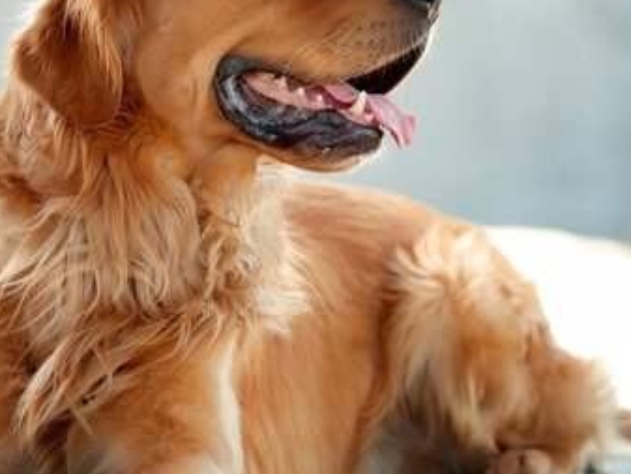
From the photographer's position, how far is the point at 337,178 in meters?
8.62

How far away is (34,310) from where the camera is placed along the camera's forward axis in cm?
272

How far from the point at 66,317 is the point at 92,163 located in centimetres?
33

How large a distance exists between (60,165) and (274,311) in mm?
589

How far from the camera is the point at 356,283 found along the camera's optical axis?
11.3 ft

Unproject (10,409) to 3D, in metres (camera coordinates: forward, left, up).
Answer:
(2.63, 0.63, -0.35)

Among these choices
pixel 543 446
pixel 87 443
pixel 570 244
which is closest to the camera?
pixel 87 443

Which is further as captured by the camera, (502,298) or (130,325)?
(502,298)

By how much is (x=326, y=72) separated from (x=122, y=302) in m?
0.68

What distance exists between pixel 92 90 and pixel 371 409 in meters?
1.20

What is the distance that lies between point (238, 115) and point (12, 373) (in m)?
0.74

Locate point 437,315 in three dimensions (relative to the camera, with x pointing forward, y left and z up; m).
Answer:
(3.43, -0.32, -0.21)

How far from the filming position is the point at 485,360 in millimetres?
3446

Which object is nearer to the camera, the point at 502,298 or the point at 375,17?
the point at 375,17

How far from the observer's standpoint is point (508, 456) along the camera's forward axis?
3.33 meters

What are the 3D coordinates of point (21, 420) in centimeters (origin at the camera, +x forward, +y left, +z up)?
(261, 60, -37)

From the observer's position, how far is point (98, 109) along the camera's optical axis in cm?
271

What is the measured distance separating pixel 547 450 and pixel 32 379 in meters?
1.48

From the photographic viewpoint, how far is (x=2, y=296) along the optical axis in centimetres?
271

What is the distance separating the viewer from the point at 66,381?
8.51ft

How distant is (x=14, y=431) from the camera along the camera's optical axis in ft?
8.61

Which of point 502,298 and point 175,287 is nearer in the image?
point 175,287

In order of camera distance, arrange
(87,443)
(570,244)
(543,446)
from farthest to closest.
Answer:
(570,244) > (543,446) > (87,443)
